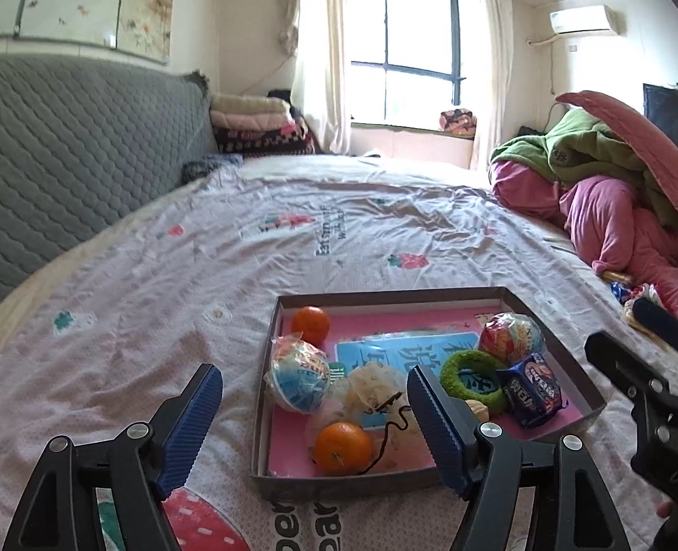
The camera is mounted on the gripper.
Prompt: Please tell me the depth of point (78, 405) as seen from the camera. Tell me briefly.
Response: 190 millimeters.

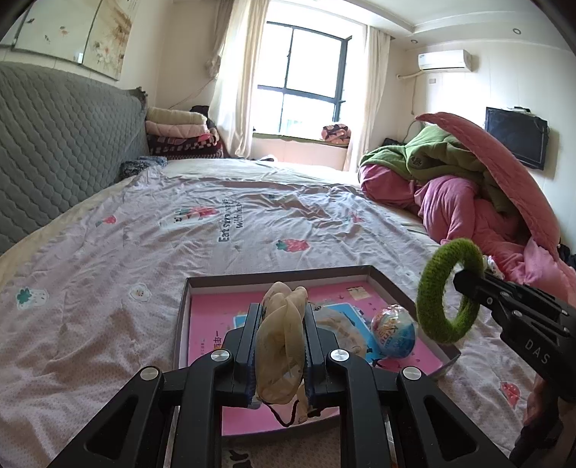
Prompt: Please tell me the depth of point (189, 274) as seen from the camera. Tell me briefly.
Response: 360 millimeters.

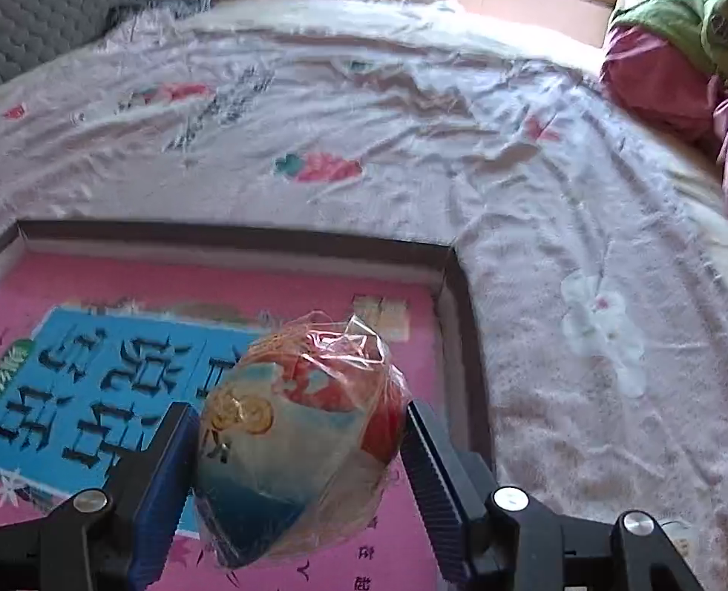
Prompt: Please tell me the depth of point (27, 85) as seen from the camera. Tell me briefly.
Response: 534 millimeters.

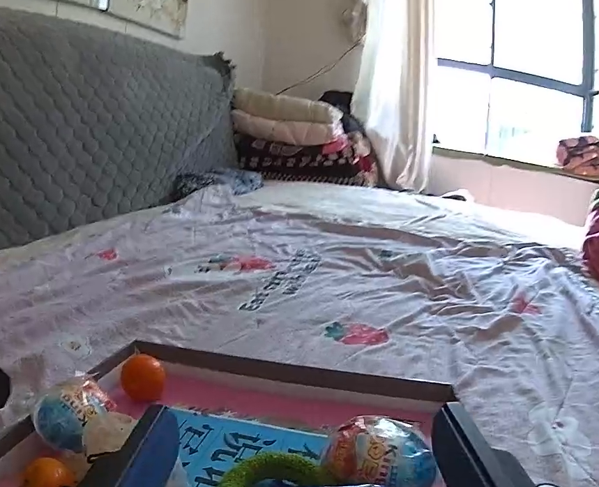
Prompt: Please tell me the depth of point (38, 279) as seen from the camera. Tell me briefly.
Response: 575 millimeters.

